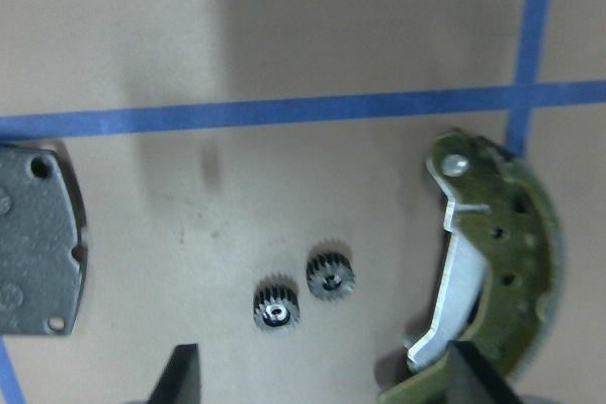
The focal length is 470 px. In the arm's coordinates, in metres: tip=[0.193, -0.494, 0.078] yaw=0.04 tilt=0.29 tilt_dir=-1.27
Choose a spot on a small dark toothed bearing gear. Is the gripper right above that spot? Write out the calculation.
Small dark toothed bearing gear: pixel (330, 274)
Going straight down, the gripper lands at: (299, 254)
Offset right in the picture: about 0.014 m
Offset up in the picture: about -0.008 m
Picture right, in the arm's axes = (cos(yaw), sin(yaw)) = (cos(0.04), sin(0.04)) = (0.999, 0.040)
Picture up, in the arm's axes = (-sin(yaw), cos(yaw)) = (-0.040, 0.999)
Move = offset right * picture right + offset up * picture up = 0.014 * (0.999, 0.040) + (-0.008) * (-0.040, 0.999) = (0.014, -0.007) m
Target = tip + move = (0.193, -0.494) + (0.014, -0.007) = (0.207, -0.501) m
Distance to move = sqrt(0.014^2 + (-0.007)^2) = 0.016 m
Lined up (within 0.02 m)? 0.016 < 0.02, so yes
